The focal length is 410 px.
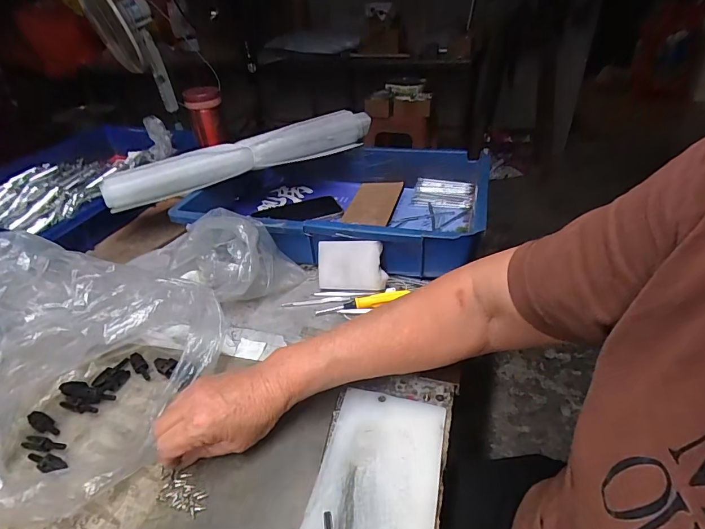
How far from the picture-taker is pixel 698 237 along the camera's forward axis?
7.52 inches

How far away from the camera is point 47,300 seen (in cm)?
37.4

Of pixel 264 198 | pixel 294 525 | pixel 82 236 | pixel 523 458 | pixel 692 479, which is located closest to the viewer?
pixel 692 479

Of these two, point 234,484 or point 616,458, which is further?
point 234,484

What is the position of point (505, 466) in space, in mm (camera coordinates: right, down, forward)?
(165, 218, 438)

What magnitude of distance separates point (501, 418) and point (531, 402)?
3.76 inches

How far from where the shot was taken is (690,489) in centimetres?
17.7

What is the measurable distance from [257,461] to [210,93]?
572mm

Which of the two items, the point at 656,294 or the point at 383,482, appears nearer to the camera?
the point at 656,294

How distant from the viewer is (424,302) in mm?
337

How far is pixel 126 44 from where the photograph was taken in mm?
1539

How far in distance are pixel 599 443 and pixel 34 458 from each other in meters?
0.436

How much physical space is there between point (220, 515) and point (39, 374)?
203 mm

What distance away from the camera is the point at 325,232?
50.7 centimetres

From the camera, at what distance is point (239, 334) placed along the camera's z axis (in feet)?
1.551

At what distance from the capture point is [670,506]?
0.602ft

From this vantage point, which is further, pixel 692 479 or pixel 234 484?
pixel 234 484

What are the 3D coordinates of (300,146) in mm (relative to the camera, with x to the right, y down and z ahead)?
(-84, -193, 661)

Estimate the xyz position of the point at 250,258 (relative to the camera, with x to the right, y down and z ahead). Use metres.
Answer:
(-0.118, -0.007, 0.469)

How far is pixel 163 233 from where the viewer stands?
66.1cm

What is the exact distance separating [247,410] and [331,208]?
15.87 inches

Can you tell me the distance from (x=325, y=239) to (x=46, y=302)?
294 mm

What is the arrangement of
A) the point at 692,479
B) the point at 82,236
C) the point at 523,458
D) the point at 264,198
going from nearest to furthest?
the point at 692,479 → the point at 523,458 → the point at 82,236 → the point at 264,198
